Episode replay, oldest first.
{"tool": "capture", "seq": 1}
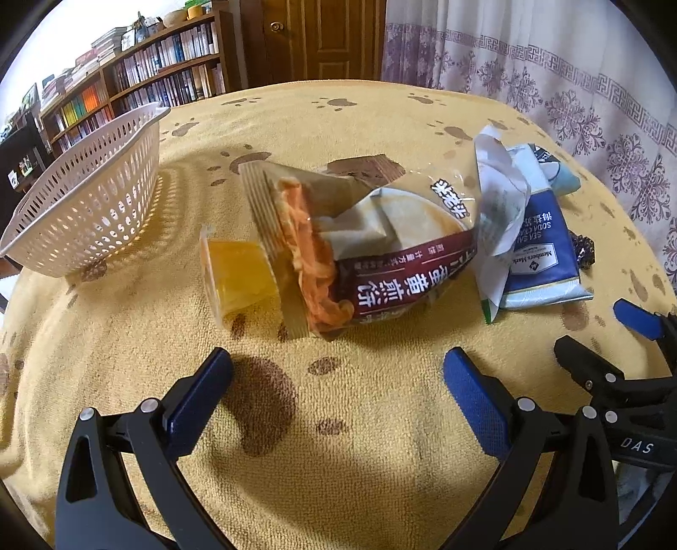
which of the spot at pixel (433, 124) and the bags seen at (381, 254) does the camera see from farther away The spot at pixel (433, 124)
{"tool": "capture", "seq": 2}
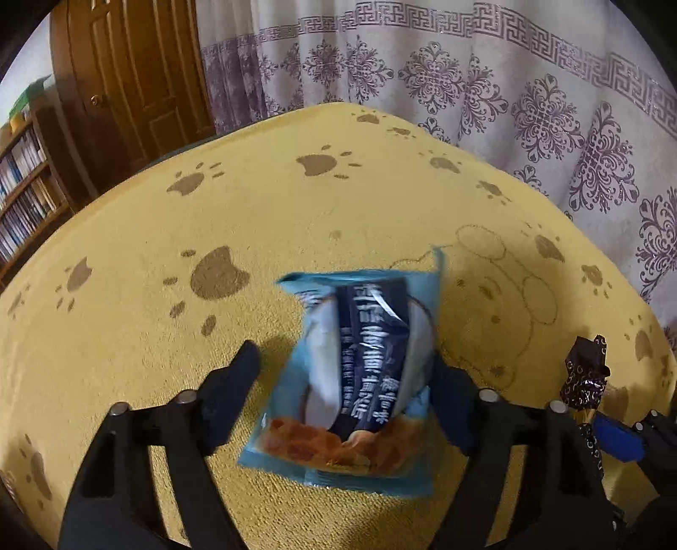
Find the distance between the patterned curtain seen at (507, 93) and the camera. About 21.3 cm
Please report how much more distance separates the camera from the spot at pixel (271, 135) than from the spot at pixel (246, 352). About 17.7 cm
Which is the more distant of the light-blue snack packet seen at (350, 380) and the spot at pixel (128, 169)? The spot at pixel (128, 169)
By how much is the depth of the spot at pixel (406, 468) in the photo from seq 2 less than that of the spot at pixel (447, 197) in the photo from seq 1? 2.6 cm
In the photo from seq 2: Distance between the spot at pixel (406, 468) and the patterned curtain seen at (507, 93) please About 38.7 cm
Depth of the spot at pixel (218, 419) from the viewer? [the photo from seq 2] About 6.9 cm
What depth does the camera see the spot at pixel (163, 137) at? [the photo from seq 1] About 26.1 cm
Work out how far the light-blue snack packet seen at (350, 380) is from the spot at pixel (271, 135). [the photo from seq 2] About 29.7 cm
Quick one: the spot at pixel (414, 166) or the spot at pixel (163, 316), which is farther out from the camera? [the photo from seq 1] The spot at pixel (414, 166)
